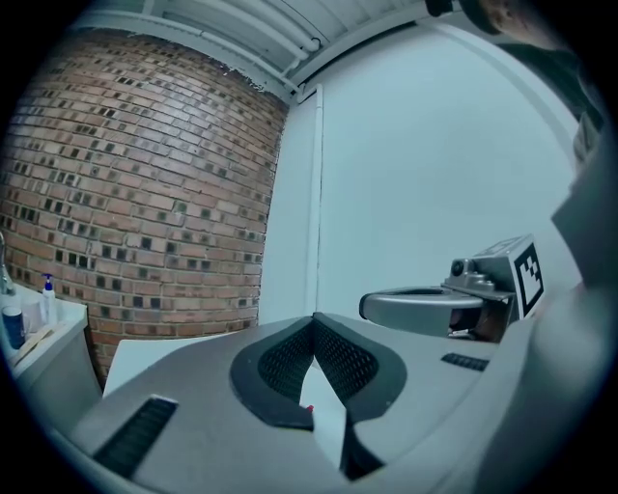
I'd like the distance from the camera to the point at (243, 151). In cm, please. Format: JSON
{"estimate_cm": 75.6}
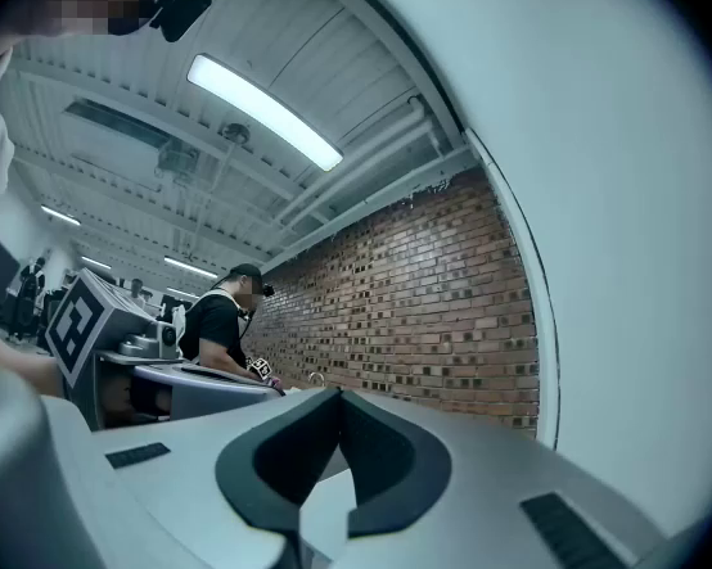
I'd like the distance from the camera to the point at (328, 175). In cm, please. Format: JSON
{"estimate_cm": 170.3}
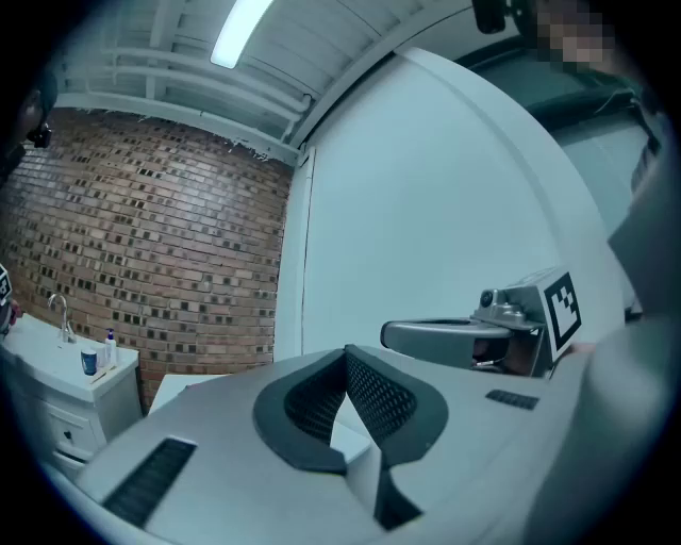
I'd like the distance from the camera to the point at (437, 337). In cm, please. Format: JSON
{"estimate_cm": 10.2}
